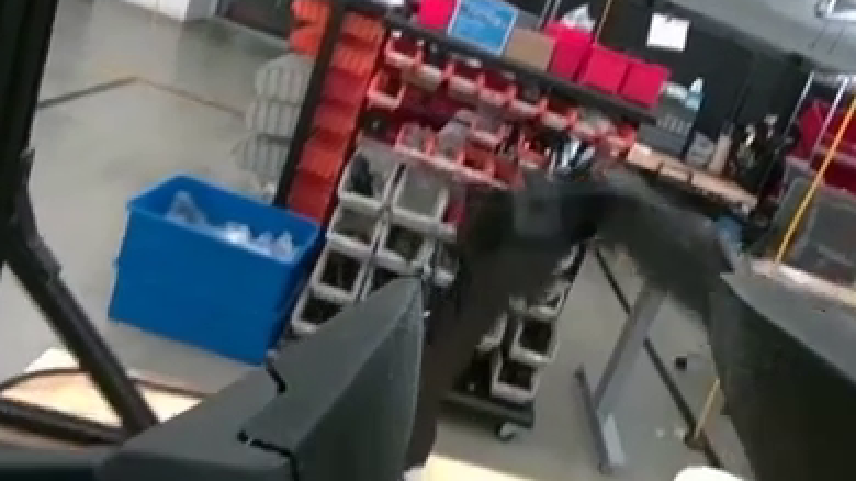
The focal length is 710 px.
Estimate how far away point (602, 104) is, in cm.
222.5
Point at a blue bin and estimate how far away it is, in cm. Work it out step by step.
Location: (200, 291)
Edges: (124, 239), (295, 294)
Apparent span = √((295 − 124)² + (294 − 239)²) = 180 px
Real span ≈ 54.2 cm
Distance from the camera = focal length × real span / apparent span = 710 × 54.2 / 180 = 213.8 cm
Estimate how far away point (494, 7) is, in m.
2.122
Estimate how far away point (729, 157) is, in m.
4.714
